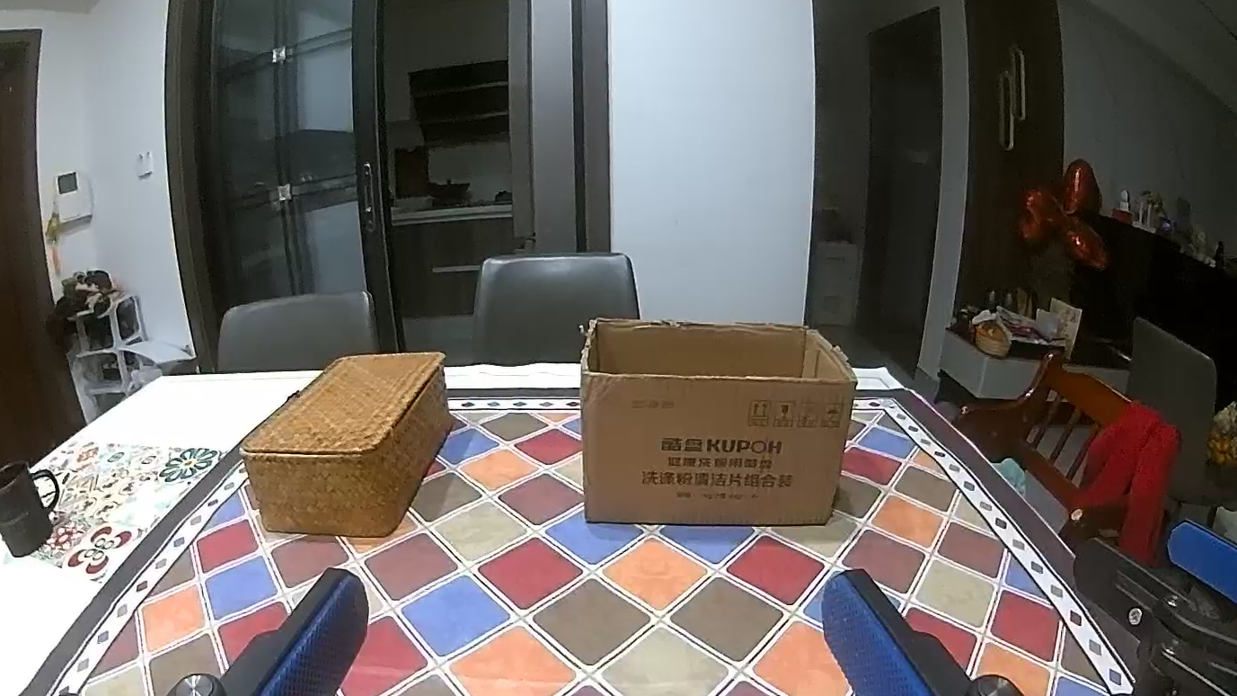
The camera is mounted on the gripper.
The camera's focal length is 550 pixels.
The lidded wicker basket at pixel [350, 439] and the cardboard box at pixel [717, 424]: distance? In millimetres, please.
323
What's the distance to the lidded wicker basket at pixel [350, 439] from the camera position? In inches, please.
18.4
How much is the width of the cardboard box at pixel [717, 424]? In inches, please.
9.0
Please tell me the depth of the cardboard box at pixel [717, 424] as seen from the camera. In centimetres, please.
44.8
